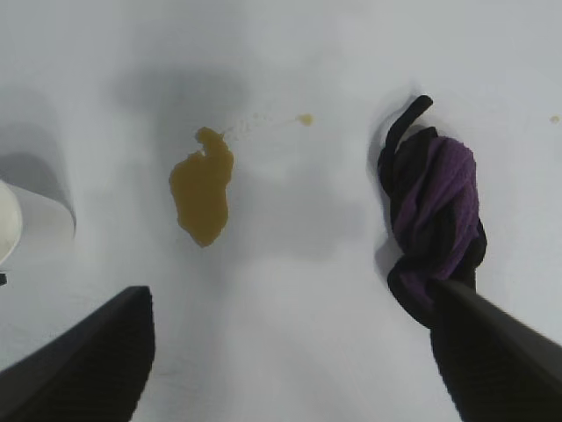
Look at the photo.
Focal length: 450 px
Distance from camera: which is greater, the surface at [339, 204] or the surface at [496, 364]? the surface at [339, 204]
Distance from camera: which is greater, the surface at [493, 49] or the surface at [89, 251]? the surface at [89, 251]
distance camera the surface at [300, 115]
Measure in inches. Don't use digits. eleven inches
